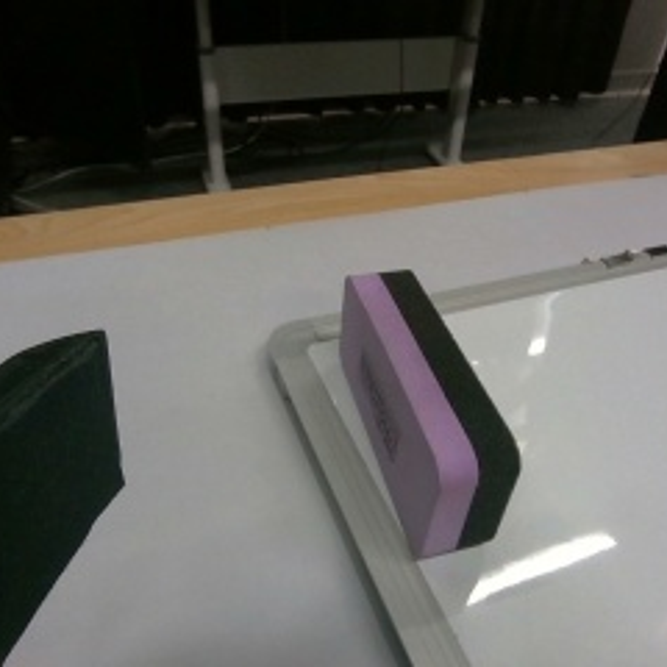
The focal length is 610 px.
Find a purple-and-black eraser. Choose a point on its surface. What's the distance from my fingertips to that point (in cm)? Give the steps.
Where the fingertips would meet: at (398, 374), depth ≈ 11.4 cm
Purple-and-black eraser: at (440, 434), depth ≈ 18.6 cm
Ahead = object depth - fingertip depth = 18.6 - 11.4 = 7.2 cm
Right of the fingertips ≈ 1.9 cm
Down from the fingertips ≈ 2.3 cm
Total distance = sqrt(ahead^2 + right^2 + down^2) = sqrt(7.2^2 + 1.9^2 + 2.3^2) = 7.8 cm
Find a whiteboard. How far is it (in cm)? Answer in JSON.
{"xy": [615, 579], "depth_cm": 20.7}
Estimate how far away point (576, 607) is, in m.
0.199
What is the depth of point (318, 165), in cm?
192.6
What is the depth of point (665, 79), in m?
1.242
